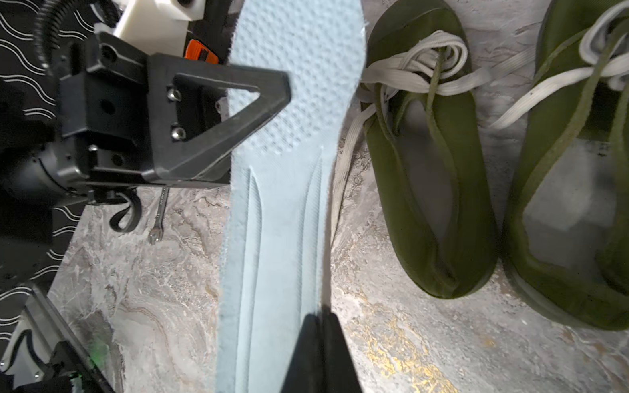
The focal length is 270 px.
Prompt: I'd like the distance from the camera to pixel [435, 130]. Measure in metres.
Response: I'd say 0.197 metres.

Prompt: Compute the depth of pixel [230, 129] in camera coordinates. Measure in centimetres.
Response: Approximately 14.3 centimetres.

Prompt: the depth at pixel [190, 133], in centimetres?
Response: Pixel [190, 133] sits about 15.9 centimetres away.

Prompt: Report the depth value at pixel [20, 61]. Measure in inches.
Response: Around 20.2 inches.

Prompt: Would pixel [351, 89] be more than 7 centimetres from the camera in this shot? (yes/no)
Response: Yes

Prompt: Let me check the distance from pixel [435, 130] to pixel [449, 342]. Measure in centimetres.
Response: approx 15.3 centimetres

